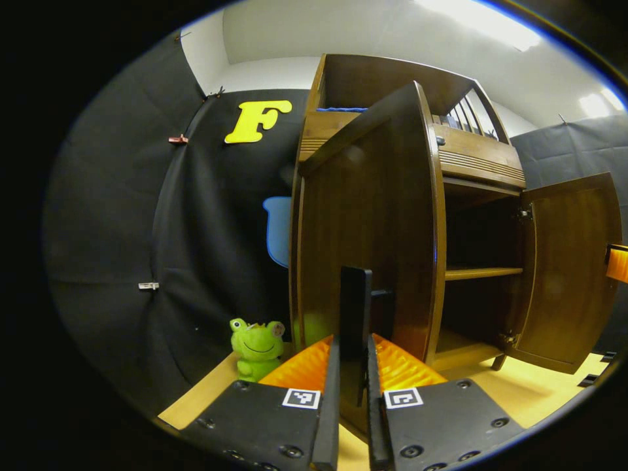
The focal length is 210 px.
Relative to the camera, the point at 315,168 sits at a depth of 13.8 in.
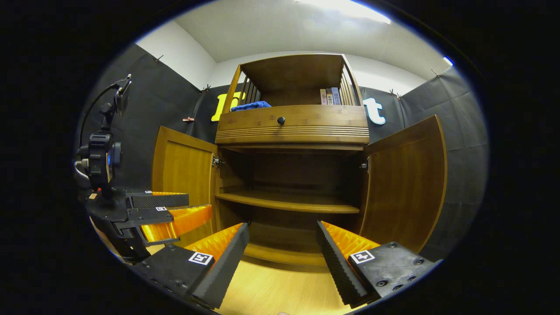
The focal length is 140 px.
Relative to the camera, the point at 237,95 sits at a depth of 42.6 in.
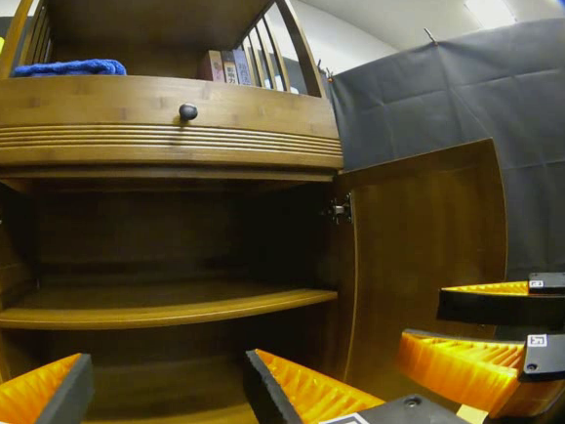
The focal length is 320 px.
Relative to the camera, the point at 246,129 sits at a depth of 18.2 in.
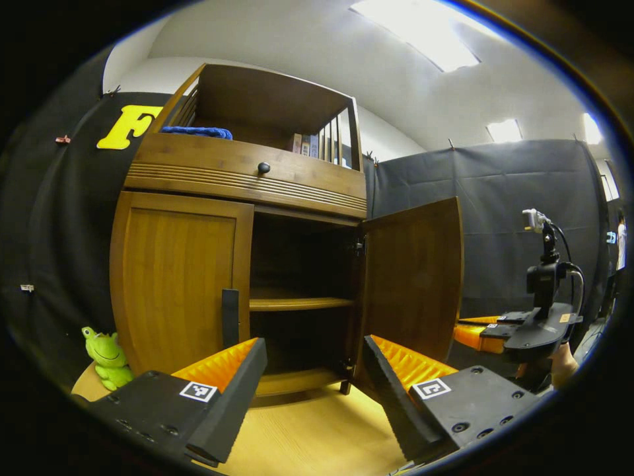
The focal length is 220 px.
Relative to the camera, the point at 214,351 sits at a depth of 13.2 in.
